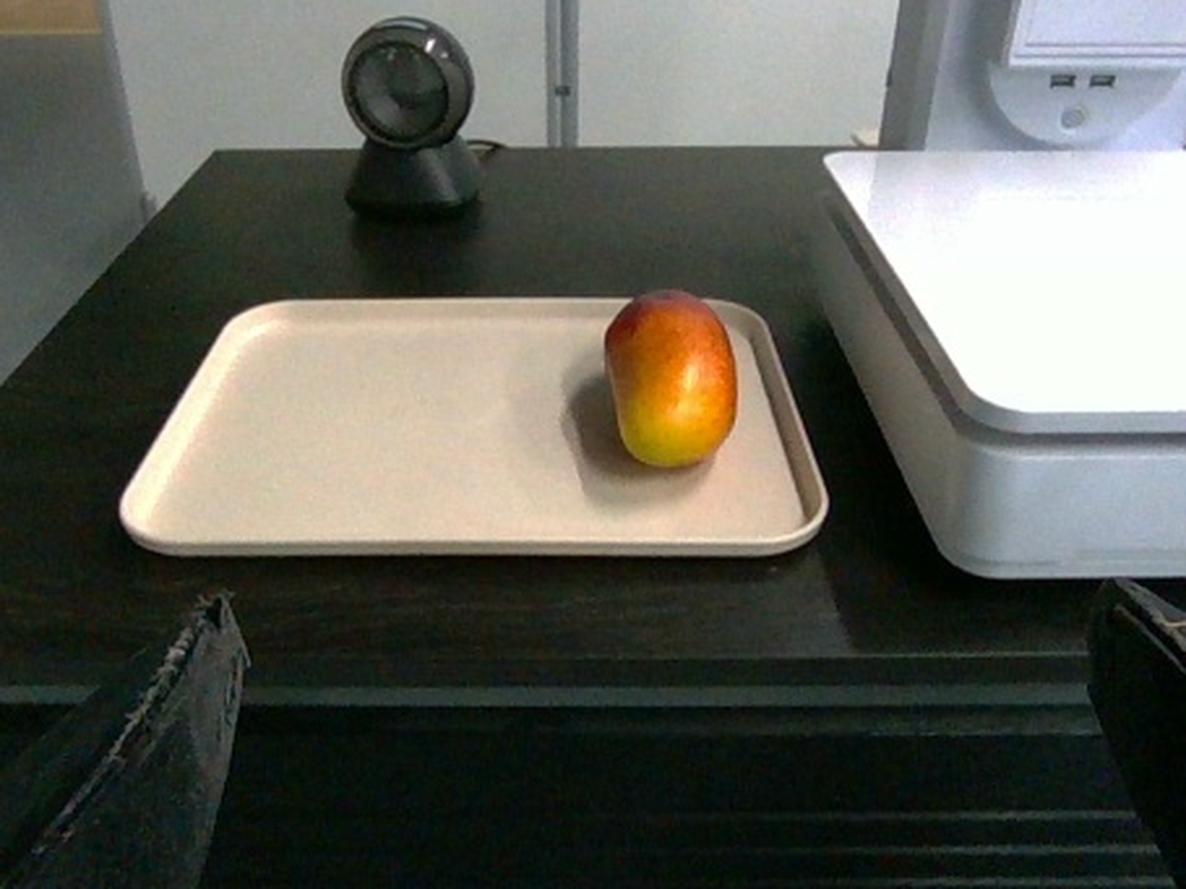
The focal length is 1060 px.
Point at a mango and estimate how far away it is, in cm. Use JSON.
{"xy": [671, 376], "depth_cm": 46.7}
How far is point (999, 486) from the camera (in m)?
0.381
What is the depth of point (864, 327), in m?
0.507
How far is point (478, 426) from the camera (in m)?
0.523
